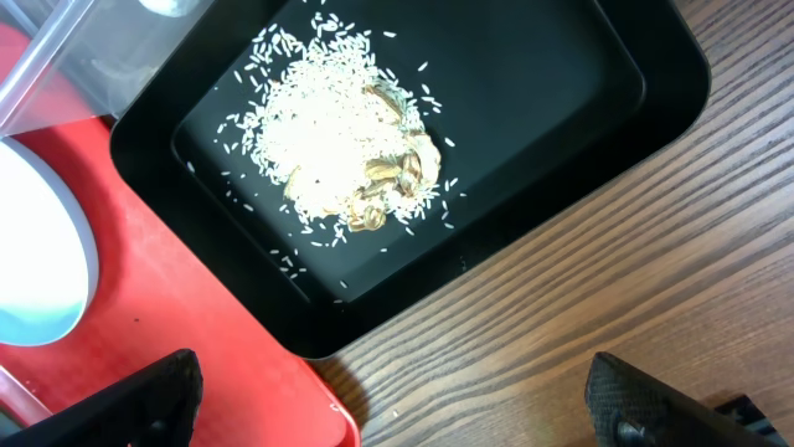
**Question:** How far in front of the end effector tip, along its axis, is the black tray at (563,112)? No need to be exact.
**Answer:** It's 16 cm.

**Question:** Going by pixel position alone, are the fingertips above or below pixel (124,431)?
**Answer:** The fingertips appear above pixel (124,431) in the photo.

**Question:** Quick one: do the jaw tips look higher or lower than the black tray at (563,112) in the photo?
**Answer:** In the photo, the jaw tips appear lower than the black tray at (563,112).

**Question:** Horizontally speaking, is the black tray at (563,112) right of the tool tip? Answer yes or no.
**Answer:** yes

